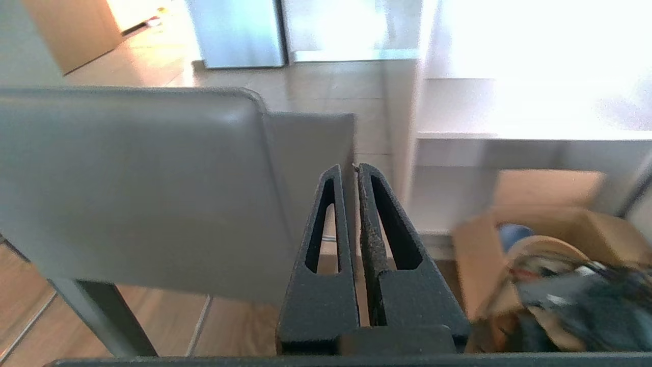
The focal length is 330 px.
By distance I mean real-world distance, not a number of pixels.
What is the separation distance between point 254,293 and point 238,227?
0.339 feet

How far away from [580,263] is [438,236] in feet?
1.144

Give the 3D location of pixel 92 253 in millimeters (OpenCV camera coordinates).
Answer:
(-249, 69, 339)

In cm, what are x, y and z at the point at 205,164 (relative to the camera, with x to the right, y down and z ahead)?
(-8.3, -1.5, 21.8)

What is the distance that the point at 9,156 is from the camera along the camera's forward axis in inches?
10.01

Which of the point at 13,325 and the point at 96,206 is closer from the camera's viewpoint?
the point at 96,206

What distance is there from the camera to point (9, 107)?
218mm

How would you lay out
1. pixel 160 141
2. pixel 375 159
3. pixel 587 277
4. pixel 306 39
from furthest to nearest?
pixel 306 39 → pixel 375 159 → pixel 587 277 → pixel 160 141

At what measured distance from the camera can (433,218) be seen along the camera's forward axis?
102.9cm

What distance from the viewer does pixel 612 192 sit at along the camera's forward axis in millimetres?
869

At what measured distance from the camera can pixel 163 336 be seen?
908 millimetres

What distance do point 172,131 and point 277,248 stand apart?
0.400 ft

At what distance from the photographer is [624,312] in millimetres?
578

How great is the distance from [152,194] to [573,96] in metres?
0.979

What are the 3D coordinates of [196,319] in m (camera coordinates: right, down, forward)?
(-0.384, 0.382, 0.940)

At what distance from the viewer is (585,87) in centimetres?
85.0

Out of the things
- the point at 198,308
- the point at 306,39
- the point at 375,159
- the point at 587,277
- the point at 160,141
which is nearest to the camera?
the point at 160,141

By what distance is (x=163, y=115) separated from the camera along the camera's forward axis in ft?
0.649

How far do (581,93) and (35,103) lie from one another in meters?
1.063

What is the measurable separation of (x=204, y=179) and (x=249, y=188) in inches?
1.29

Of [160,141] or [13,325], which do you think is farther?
[13,325]

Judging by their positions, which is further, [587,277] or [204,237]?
[587,277]

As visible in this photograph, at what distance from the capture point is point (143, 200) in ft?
0.849
